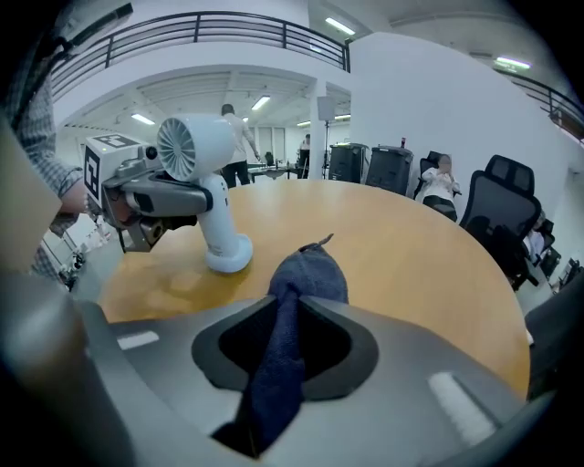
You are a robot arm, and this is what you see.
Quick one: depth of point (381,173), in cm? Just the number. 155.1
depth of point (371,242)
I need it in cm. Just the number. 26.3
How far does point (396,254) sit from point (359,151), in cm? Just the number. 218.2
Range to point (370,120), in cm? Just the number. 178.3
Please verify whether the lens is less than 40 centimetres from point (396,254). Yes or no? Yes
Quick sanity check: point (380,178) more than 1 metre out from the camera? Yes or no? Yes
